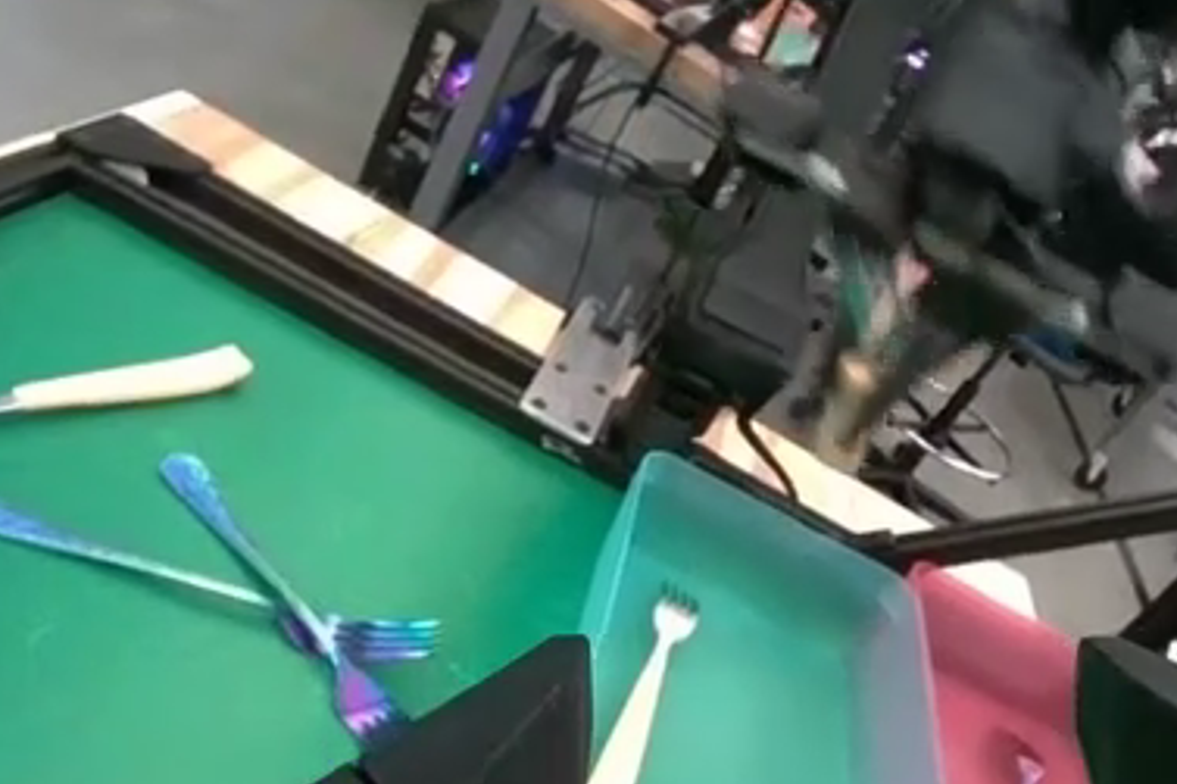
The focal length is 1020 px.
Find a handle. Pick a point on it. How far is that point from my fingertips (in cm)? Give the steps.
Where the fingertips would meet: at (838, 683), depth ≈ 11.0 cm
Handle: at (204, 373), depth ≈ 50.3 cm
Ahead = object depth − fingertip depth = 50.3 − 11.0 = 39.3 cm
Right of the fingertips ≈ -28.0 cm
Down from the fingertips ≈ -8.6 cm
Total distance = √(ahead² + right² + down²) = √(39.3² + (-28.0)² + (-8.6)²) = 49.0 cm
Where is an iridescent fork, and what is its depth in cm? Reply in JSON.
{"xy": [363, 704], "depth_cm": 41.9}
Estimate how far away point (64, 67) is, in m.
2.160
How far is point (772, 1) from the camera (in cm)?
204.7
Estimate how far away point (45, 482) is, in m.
0.417
